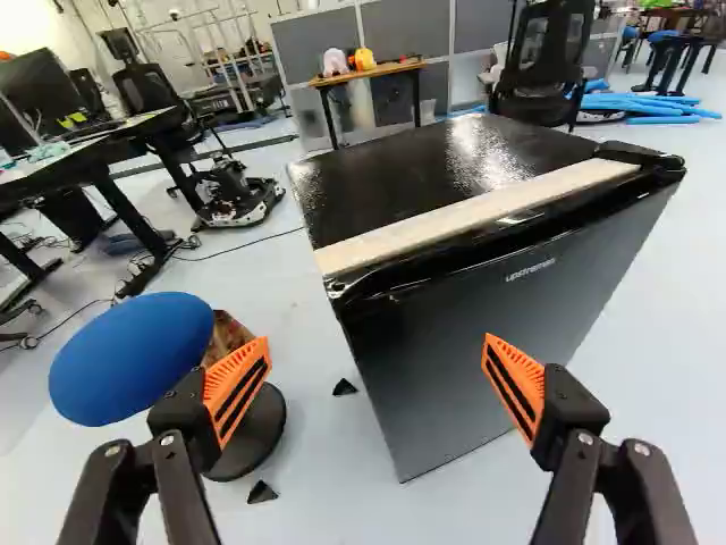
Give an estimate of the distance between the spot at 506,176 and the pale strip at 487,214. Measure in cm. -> Looks like 10.3 cm.
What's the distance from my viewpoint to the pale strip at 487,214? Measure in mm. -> Approximately 301 mm.
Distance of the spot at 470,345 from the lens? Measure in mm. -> 390 mm.
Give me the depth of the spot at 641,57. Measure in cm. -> Roughly 407.3 cm.
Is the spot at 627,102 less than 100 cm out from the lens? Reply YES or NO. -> NO
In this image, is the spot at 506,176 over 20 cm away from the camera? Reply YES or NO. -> YES
